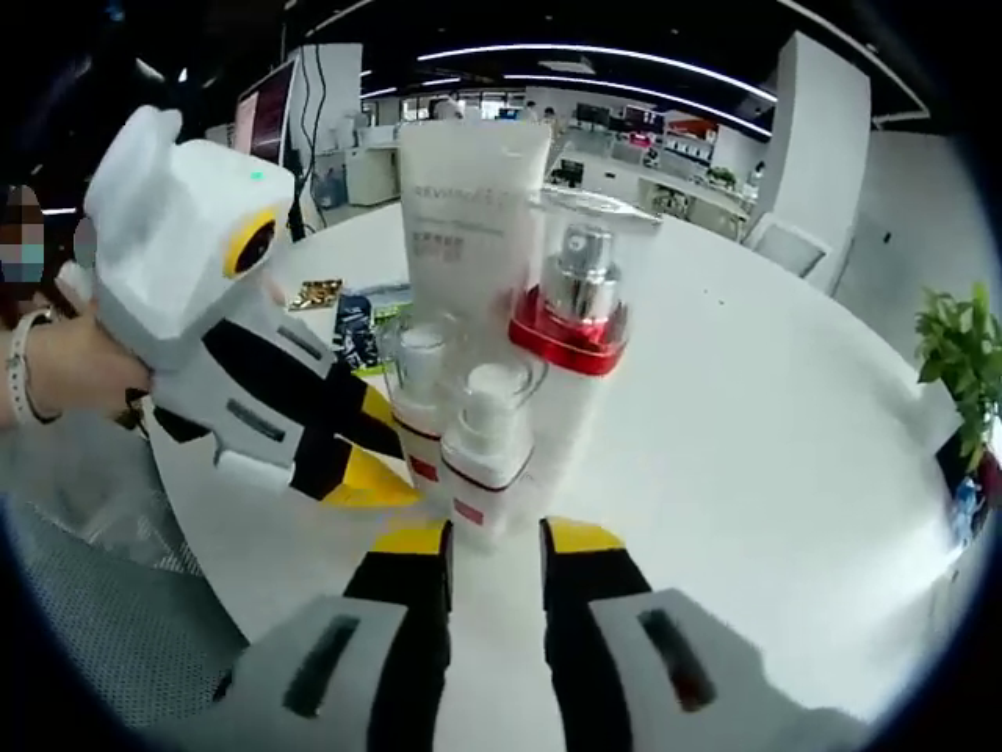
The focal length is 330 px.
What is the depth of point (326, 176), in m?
2.924
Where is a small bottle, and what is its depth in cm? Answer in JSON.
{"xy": [486, 447], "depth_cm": 10.4}
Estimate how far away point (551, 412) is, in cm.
11.2
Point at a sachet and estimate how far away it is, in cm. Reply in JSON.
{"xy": [357, 326], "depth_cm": 30.6}
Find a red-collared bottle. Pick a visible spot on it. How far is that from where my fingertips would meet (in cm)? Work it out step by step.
Where the fingertips would meet: at (525, 509), depth: about 12.8 cm
Red-collared bottle: at (576, 321), depth: about 9.6 cm
Ahead = object depth - fingertip depth = 9.6 - 12.8 = -3.2 cm
Right of the fingertips: about 1.2 cm
Down from the fingertips: about -7.1 cm
Total distance = sqrt(ahead^2 + right^2 + down^2) = sqrt((-3.2)^2 + 1.2^2 + (-7.1)^2) = 7.9 cm
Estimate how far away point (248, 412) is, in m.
0.097
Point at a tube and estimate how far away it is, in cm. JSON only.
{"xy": [470, 196], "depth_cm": 9.7}
